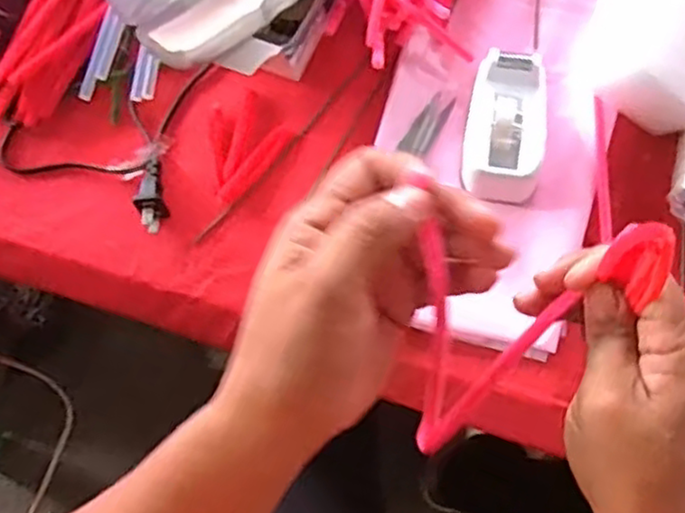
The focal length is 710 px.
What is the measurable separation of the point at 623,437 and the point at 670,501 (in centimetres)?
3.7

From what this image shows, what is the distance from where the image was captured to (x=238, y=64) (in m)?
0.502

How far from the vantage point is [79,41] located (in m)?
0.565

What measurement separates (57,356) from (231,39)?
727mm

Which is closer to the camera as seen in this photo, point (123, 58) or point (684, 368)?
point (684, 368)

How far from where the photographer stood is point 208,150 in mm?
534

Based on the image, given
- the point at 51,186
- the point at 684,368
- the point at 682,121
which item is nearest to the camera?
the point at 684,368

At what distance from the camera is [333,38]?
550 millimetres

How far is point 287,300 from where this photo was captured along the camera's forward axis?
0.260m

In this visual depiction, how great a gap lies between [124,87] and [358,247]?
1.189ft

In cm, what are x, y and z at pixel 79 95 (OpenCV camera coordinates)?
(-18.5, -11.5, 55.6)

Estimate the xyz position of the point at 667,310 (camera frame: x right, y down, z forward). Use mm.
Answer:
(129, 21, 263)

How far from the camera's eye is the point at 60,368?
1080mm

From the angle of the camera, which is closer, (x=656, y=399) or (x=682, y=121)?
(x=656, y=399)

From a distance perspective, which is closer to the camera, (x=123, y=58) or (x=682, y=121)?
(x=682, y=121)

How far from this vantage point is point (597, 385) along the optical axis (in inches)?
10.54

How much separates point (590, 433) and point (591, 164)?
0.268 metres

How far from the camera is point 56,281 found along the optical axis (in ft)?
1.721

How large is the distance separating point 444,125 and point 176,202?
0.199 m

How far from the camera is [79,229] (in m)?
0.542

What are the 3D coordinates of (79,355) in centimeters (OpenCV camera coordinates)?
(-36.7, 14.5, 108.0)

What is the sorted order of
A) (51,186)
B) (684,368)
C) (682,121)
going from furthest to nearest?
(51,186), (682,121), (684,368)

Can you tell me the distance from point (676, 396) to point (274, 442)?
0.158 meters
